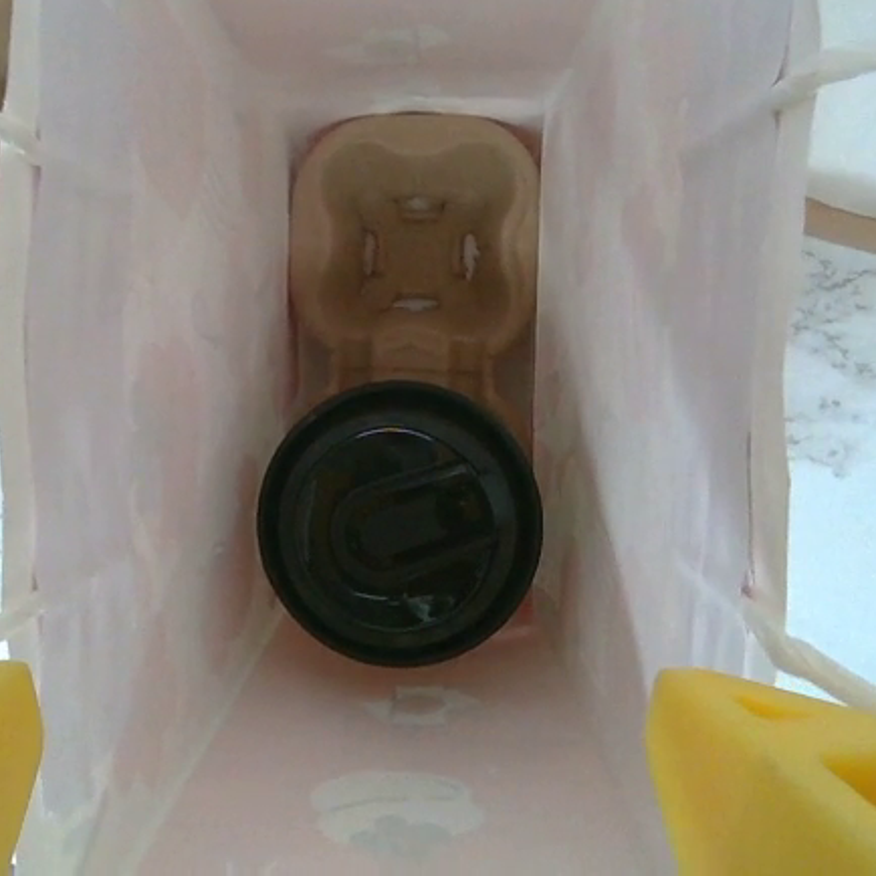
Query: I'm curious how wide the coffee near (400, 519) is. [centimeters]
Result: Probably around 8.6 centimeters.
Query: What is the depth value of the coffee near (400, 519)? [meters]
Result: Depth: 0.234 meters.
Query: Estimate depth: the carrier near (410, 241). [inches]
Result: Maybe 14.6 inches.
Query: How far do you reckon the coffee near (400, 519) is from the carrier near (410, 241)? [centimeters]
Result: Approximately 17.5 centimeters.
